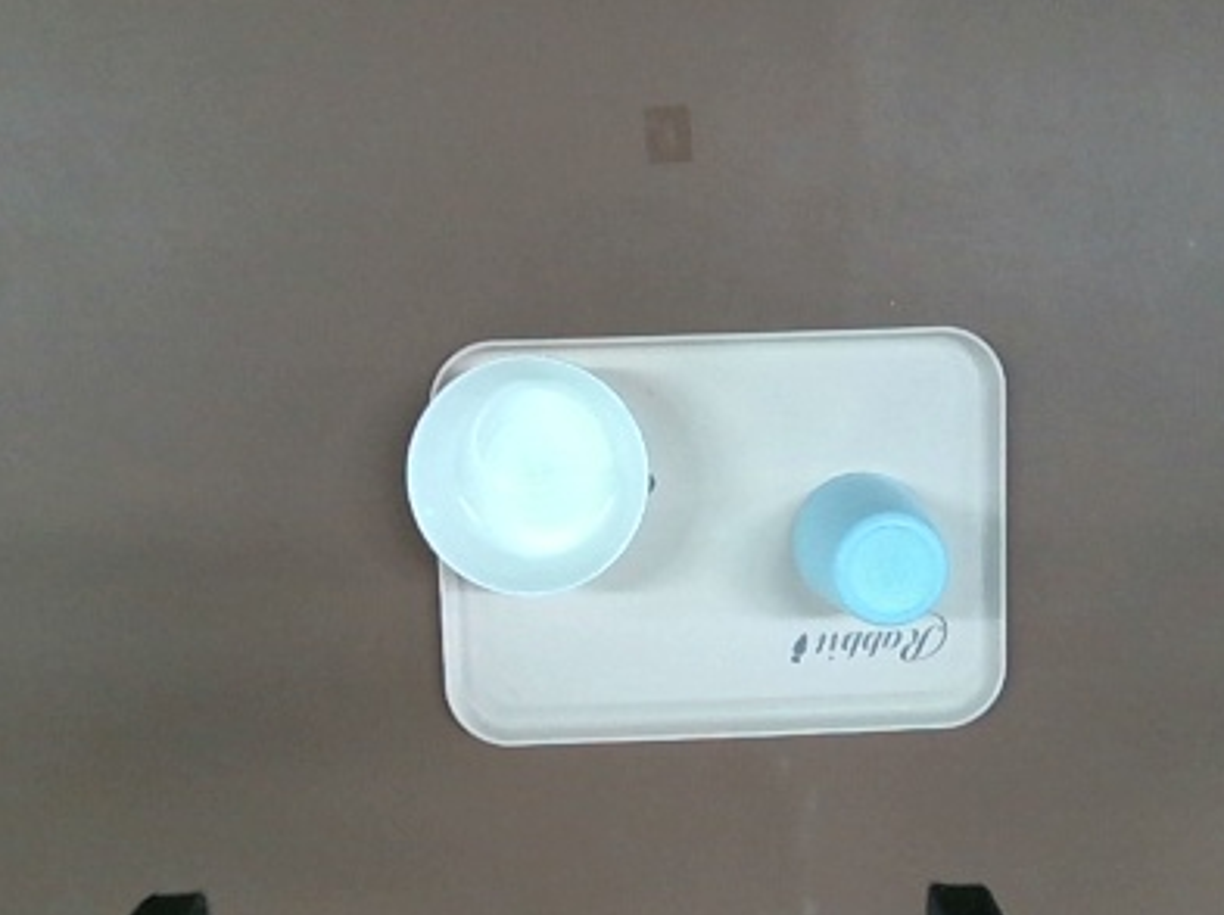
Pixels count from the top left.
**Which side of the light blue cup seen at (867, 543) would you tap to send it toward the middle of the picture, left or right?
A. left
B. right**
B.

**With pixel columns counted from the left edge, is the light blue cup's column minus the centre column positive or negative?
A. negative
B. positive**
B.

